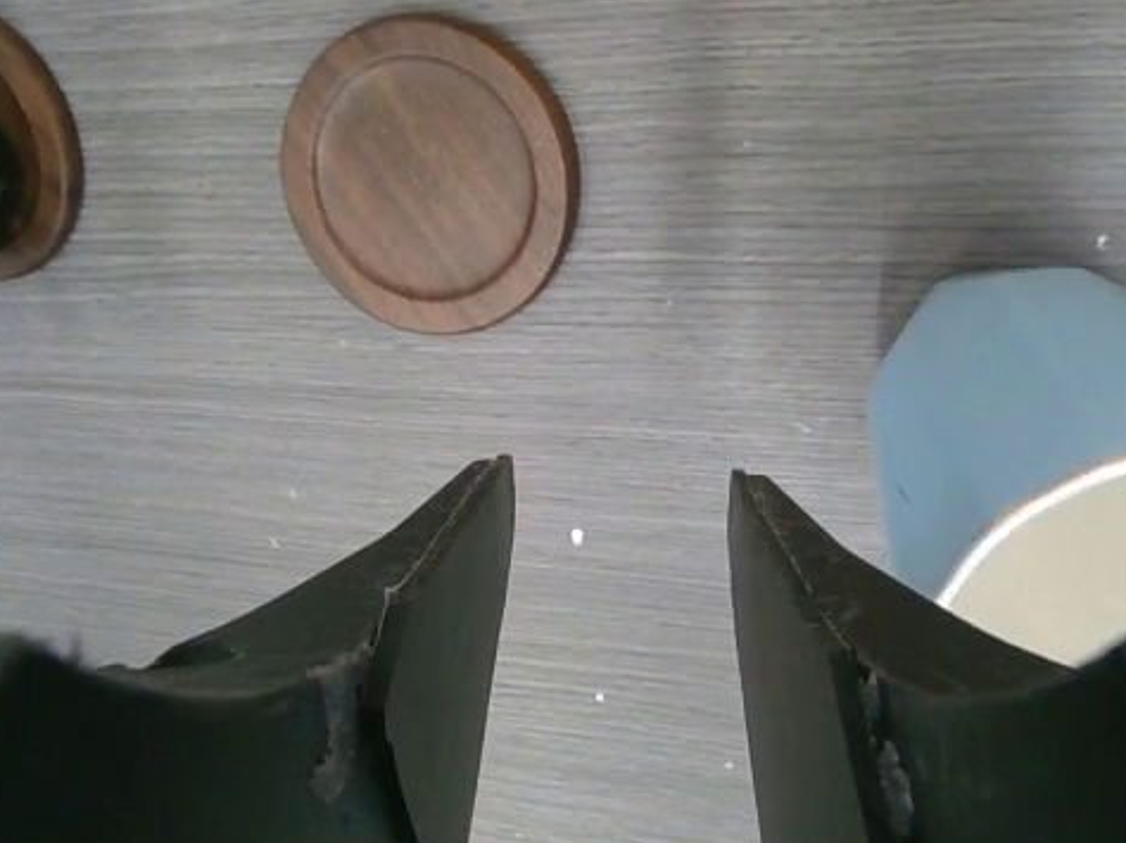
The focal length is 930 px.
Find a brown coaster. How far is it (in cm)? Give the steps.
Location: (426, 143)
Edge pixels: (429, 17), (429, 331)
Size in pixels = 331 - 17 = 314 px
Real size ≈ 8.8 cm
Distance = focal length · real size / size in pixels = 930 · 8.8 / 314 = 26.1 cm
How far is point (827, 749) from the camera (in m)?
0.076
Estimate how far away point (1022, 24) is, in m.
0.221
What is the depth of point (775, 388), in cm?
26.6
